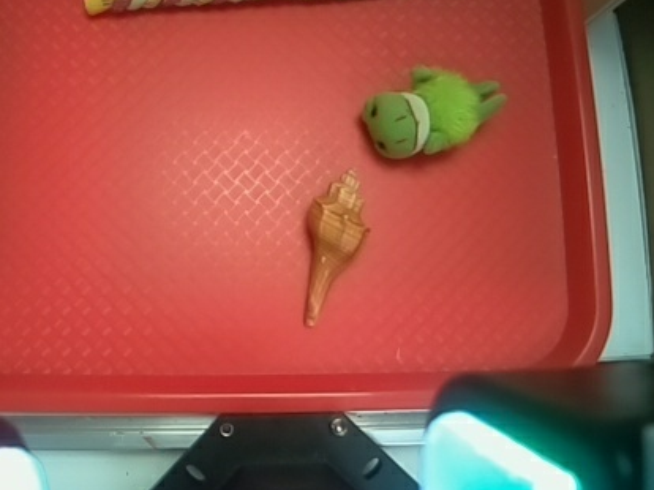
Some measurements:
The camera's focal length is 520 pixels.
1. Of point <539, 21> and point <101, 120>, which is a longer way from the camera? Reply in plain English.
Point <539, 21>.
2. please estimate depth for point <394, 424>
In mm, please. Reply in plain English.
Somewhere near 295 mm.
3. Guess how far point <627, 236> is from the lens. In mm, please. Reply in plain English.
344 mm or so.
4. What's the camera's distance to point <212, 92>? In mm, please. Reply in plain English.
Somewhere near 302 mm.
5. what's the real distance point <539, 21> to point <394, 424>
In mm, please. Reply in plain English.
Roughly 264 mm in a straight line.
